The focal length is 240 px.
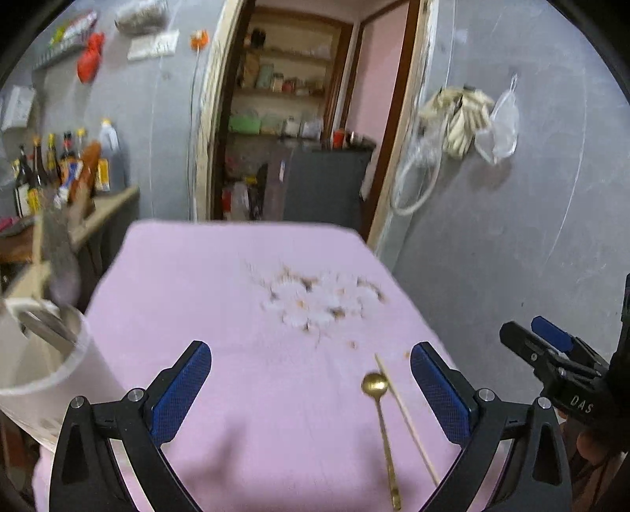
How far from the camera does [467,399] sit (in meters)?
0.062

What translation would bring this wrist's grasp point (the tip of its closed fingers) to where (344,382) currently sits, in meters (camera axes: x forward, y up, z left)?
(0.097, -0.074, -0.034)

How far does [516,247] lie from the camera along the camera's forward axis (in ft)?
1.627

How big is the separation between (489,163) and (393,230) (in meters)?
0.510

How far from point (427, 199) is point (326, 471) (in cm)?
95.3

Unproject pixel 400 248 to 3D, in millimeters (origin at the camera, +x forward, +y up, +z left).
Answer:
(1039, 117, -400)

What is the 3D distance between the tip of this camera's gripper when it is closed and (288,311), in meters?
0.181

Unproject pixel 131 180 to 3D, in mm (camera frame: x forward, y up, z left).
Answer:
(600, 313, 598)

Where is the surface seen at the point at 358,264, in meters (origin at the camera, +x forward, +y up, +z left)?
(0.437, 0.019, -0.086)

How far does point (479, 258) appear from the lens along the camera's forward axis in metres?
0.632

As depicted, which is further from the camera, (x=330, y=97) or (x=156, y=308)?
(x=330, y=97)

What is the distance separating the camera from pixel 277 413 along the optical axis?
7.45 inches

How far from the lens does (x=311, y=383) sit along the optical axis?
22.2 centimetres

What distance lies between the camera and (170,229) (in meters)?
0.399

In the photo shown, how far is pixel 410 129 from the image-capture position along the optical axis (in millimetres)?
746

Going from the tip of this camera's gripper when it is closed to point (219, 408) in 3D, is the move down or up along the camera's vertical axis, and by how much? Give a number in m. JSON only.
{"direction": "down", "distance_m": 0.083}

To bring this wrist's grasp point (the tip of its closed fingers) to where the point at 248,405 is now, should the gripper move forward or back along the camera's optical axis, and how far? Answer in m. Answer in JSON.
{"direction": "forward", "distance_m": 0.059}

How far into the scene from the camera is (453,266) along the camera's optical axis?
2.431 ft

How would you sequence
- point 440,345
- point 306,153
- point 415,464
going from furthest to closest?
point 306,153, point 440,345, point 415,464

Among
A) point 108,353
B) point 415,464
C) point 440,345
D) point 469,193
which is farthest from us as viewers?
point 469,193

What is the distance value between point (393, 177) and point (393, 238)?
0.885 feet

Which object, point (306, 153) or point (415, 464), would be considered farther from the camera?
point (306, 153)

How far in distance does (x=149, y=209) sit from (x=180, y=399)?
0.835 m

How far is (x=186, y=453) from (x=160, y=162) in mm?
792

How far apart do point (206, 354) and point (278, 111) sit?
2.138 metres

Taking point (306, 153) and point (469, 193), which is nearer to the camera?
point (469, 193)

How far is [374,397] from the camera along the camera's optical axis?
0.708ft
